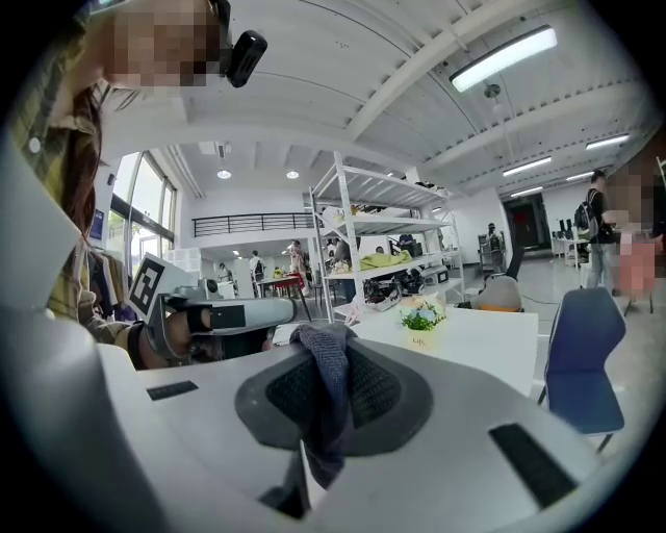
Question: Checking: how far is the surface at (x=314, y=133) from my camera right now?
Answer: 1.61 m.

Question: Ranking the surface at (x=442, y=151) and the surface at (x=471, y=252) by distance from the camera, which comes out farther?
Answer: The surface at (x=471, y=252).

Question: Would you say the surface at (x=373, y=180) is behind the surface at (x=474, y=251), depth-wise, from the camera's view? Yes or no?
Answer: No.

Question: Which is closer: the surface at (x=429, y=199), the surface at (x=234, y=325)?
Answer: The surface at (x=234, y=325).

